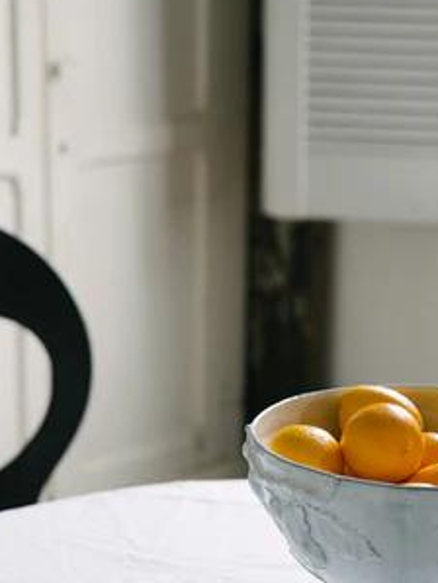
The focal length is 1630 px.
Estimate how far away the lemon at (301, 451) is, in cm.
124.7
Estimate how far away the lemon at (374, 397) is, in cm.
134.2
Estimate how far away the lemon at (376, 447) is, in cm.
122.9
